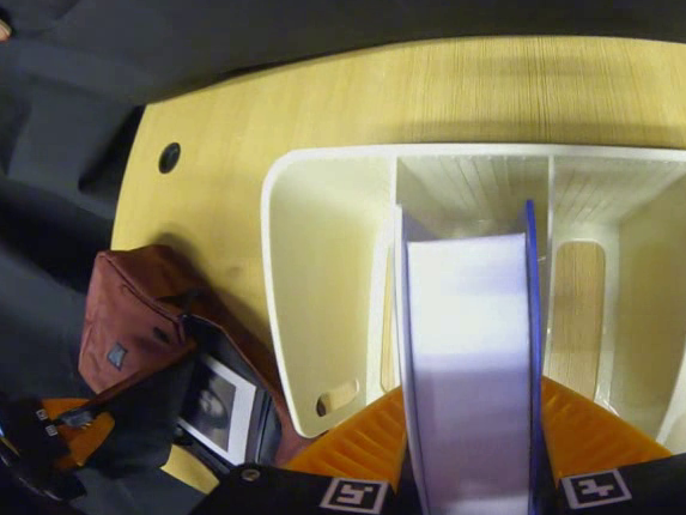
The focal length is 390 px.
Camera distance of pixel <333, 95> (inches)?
Roughly 16.1 in.

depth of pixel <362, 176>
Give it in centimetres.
Pixel <362, 176> sits about 23.0 cm away.

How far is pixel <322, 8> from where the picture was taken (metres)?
It's 0.269 m away.

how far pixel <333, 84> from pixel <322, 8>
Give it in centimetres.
Around 14.1 cm.

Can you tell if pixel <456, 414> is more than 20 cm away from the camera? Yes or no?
No

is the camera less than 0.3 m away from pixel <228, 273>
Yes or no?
No

